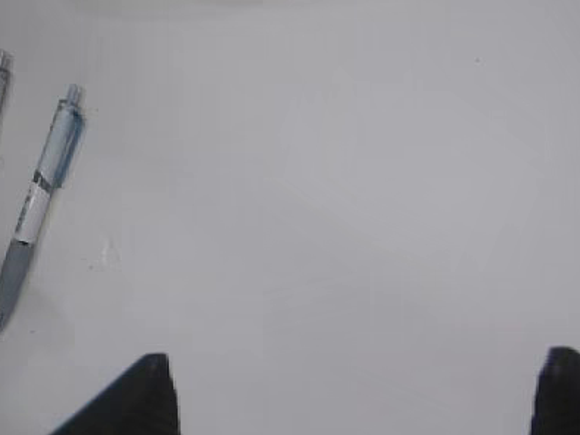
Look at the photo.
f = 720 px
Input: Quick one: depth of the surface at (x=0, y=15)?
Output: 45.2cm
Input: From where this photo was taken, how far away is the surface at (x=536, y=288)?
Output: 40.9cm
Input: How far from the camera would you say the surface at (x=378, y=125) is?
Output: 42.9cm
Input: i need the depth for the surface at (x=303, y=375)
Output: 40.9cm
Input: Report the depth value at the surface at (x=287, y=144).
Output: 43.0cm
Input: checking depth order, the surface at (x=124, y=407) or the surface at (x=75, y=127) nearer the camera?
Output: the surface at (x=124, y=407)
